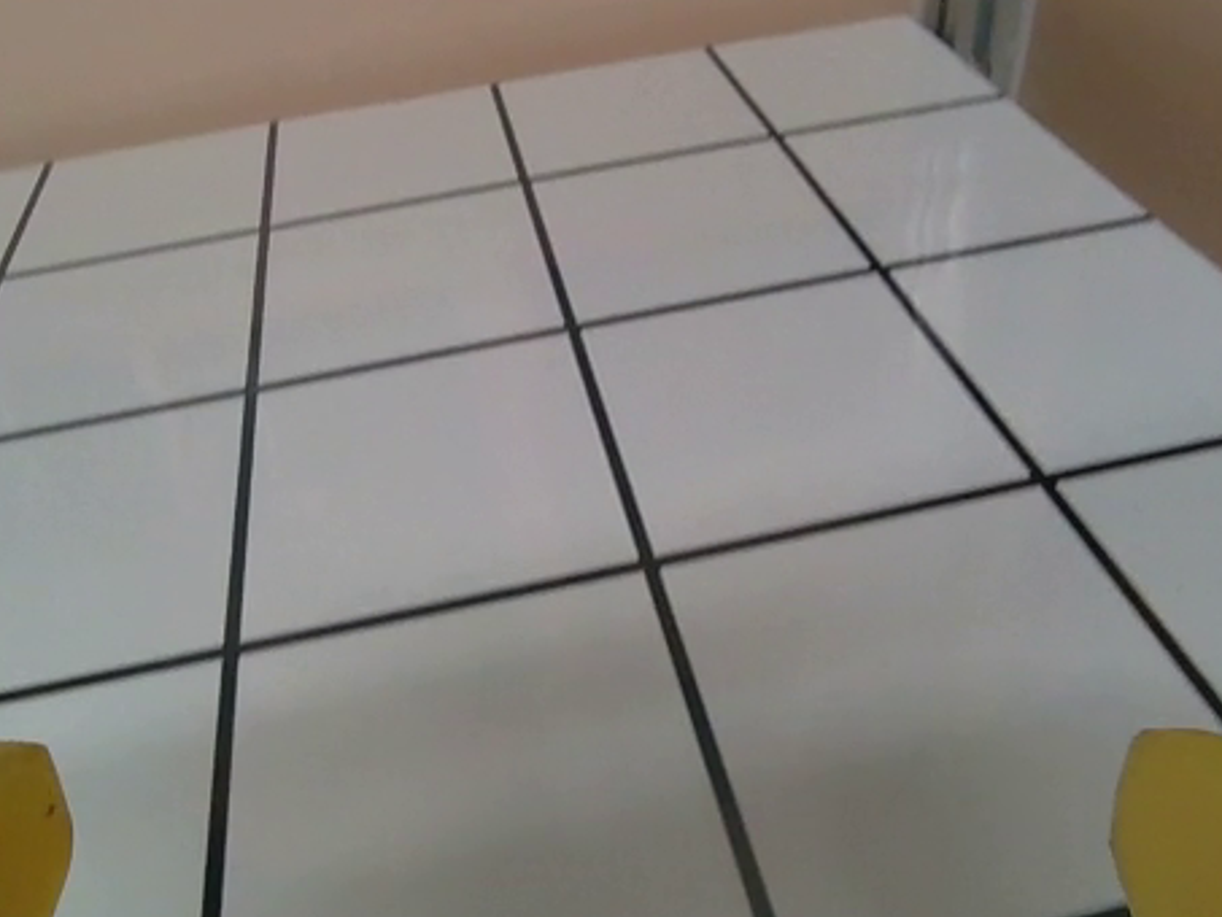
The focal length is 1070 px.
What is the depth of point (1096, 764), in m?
0.203
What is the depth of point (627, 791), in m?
0.209
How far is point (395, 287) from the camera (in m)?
0.359
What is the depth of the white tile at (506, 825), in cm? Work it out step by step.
True size: about 9.4 cm
Opposite edges: (227, 883), (706, 785)
Size in the image = sqrt((706 - 227)^2 + (883 - 785)^2) = 489 px
Depth = focal length * true size / size in the image = 1070 * 9.4 / 489 = 20.6 cm
